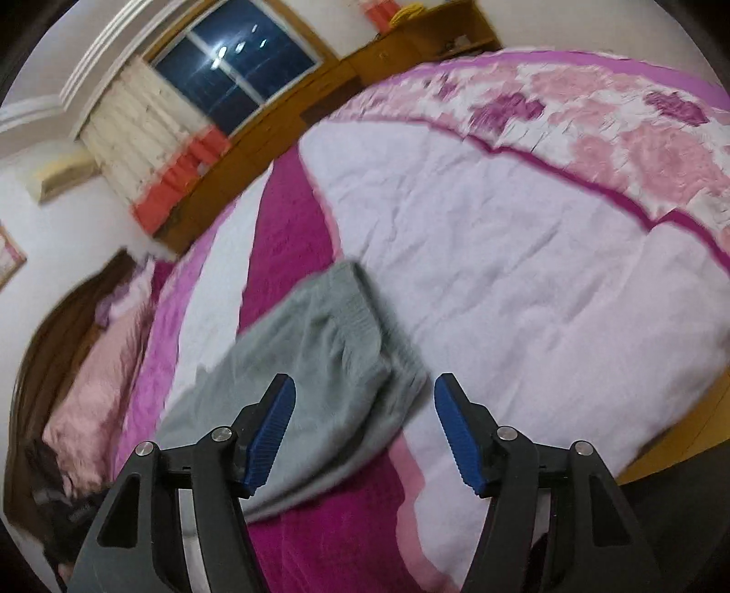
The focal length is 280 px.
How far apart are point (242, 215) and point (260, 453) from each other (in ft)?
3.107

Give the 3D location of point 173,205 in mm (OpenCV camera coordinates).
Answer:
(-1700, -881, 1949)

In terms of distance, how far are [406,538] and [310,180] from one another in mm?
586

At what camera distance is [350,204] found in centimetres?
33.6

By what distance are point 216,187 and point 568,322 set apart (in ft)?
8.056

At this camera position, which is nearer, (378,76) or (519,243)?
(519,243)

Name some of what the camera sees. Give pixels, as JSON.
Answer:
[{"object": "ribbed cuffs", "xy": [365, 310]}]

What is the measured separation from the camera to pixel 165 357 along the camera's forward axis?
0.576m

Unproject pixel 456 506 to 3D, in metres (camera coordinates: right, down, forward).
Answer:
(0.040, 0.090, 0.098)

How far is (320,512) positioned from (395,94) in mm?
840

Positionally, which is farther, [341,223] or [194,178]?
[194,178]

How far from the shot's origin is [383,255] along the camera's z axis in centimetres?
23.6

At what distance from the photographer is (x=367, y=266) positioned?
0.241m

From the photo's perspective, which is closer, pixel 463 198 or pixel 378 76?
pixel 463 198

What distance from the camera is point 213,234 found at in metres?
1.121

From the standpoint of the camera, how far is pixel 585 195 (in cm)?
13.1

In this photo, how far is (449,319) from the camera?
159mm

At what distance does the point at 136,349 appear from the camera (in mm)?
788
